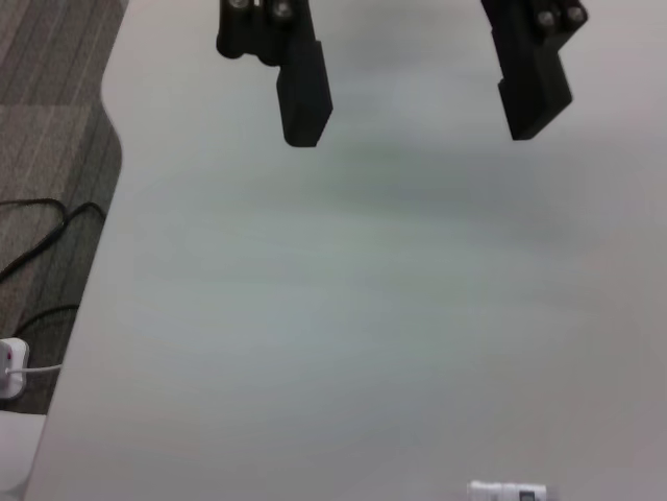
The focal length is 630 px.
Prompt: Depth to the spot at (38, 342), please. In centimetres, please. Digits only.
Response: 116.7

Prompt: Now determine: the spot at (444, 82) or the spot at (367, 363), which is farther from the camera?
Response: spot at (444, 82)

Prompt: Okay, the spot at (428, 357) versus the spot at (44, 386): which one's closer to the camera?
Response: spot at (428, 357)

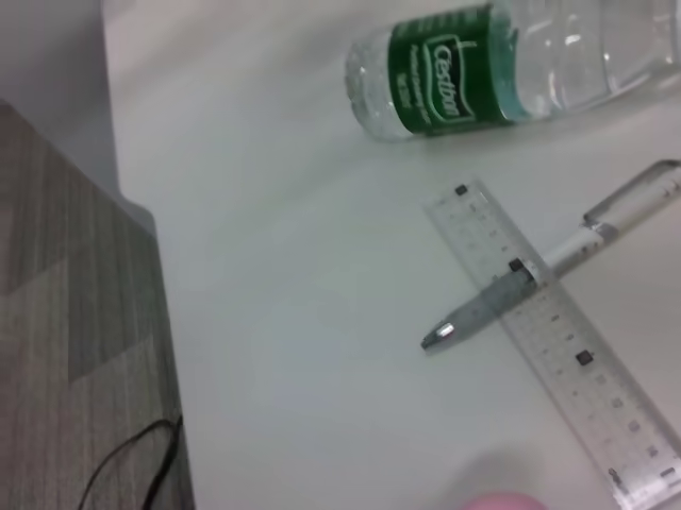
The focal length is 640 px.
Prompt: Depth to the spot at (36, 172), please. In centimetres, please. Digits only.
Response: 243.5

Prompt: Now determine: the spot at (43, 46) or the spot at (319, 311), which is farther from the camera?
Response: spot at (43, 46)

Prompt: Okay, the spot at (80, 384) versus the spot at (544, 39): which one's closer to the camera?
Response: spot at (544, 39)

